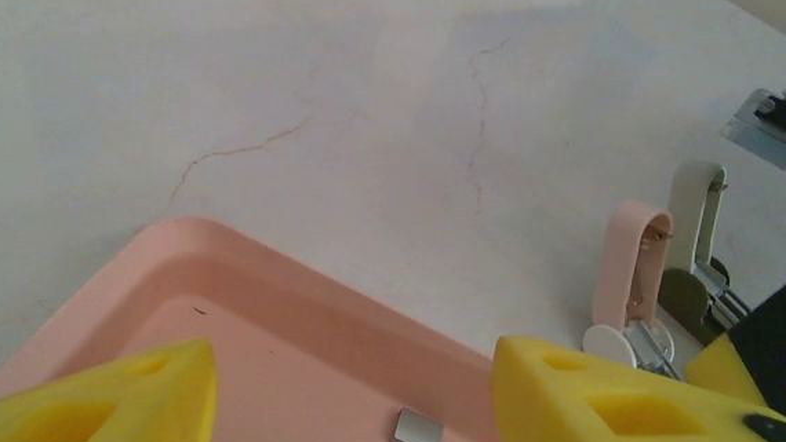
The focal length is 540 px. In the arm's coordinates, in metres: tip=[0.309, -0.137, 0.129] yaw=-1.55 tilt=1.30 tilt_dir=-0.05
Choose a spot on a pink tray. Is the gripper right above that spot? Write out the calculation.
Pink tray: pixel (248, 274)
Going straight down, the gripper lands: below the picture
Gap right in the picture ~ -0.019 m
Gap up in the picture ~ 0.078 m
Picture right, in the arm's axes = (cos(yaw), sin(yaw)) = (cos(-1.55), sin(-1.55)) = (0.021, -1.000)
Picture up, in the arm's axes = (-sin(yaw), cos(yaw)) = (1.000, 0.021)
Move = gap right * picture right + gap up * picture up = -0.019 * (0.021, -1.000) + 0.078 * (1.000, 0.021) = (0.078, 0.021) m
Goal = tip + move = (0.309, -0.137) + (0.078, 0.021) = (0.387, -0.116) m
Length of the move = sqrt(0.078**2 + 0.021**2) = 0.081 m
Lined up (within 0.02 m)? 0.081 >= 0.02, so no
